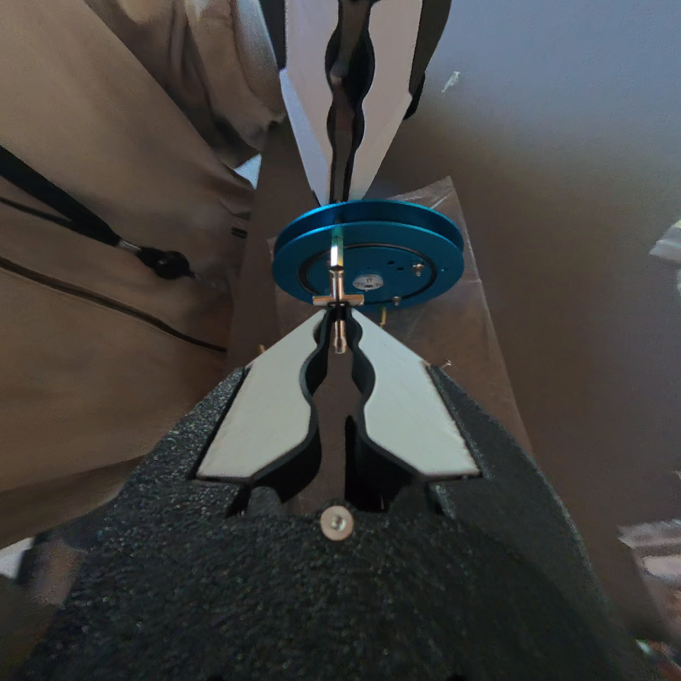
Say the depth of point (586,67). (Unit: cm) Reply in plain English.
From where the picture was taken, point (586,67) is about 24.0 cm away.
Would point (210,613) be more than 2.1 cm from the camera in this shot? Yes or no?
yes
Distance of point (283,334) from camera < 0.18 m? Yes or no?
no
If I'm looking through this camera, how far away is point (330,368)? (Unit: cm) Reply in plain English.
From where the picture was taken, point (330,368) is about 24.3 cm away.
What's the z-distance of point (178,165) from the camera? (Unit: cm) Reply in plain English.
In camera coordinates, point (178,165) has a depth of 28.9 cm.
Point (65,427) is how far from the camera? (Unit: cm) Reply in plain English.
Relative to the camera, point (65,427) sits at a depth of 20.9 cm.
